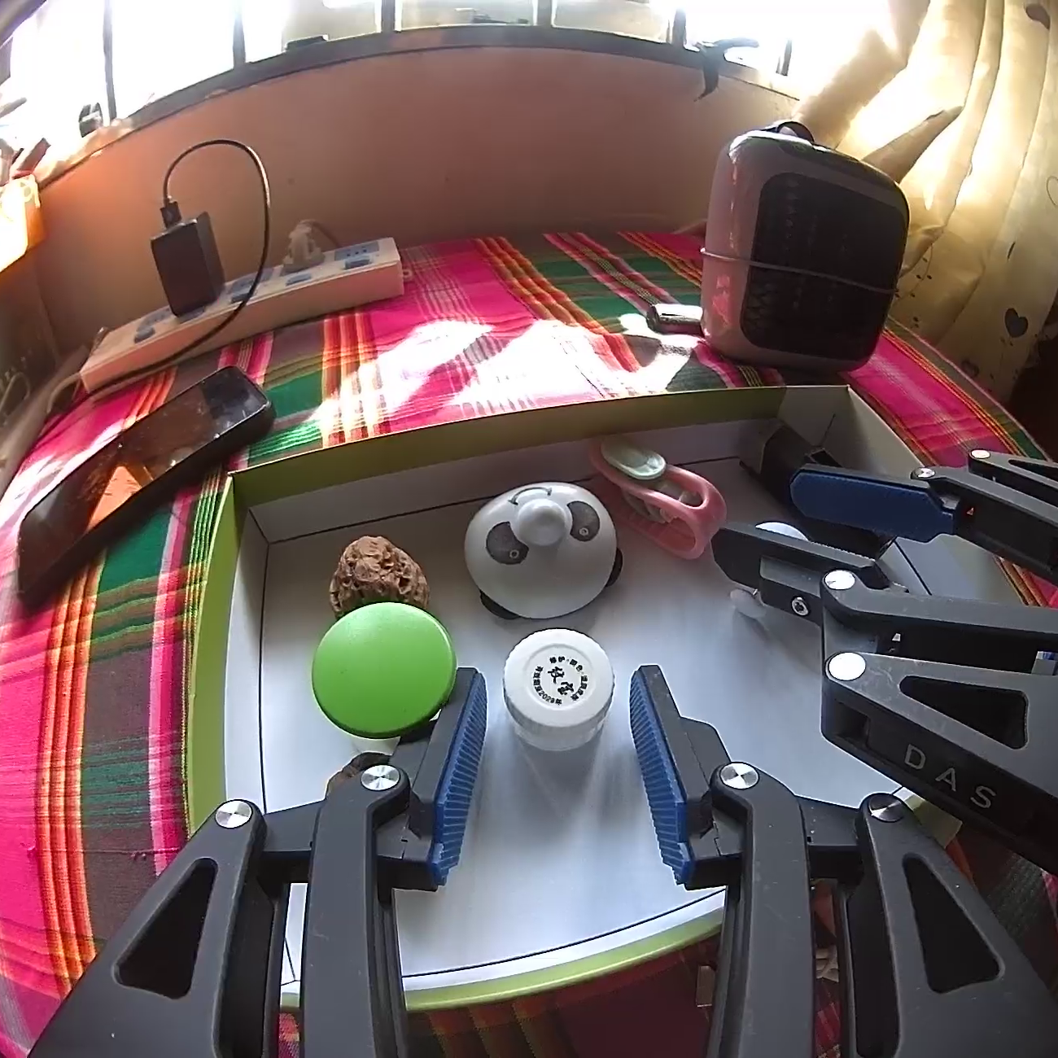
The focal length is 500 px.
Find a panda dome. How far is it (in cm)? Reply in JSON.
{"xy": [540, 549], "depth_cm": 14.1}
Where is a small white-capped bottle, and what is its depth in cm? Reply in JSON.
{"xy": [557, 679], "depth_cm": 11.6}
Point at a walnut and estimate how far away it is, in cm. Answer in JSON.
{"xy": [377, 574], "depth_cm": 12.1}
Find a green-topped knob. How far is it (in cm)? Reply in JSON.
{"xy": [383, 668], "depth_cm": 10.2}
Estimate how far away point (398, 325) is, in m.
0.264
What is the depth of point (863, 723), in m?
0.075
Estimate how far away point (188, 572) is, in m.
0.152
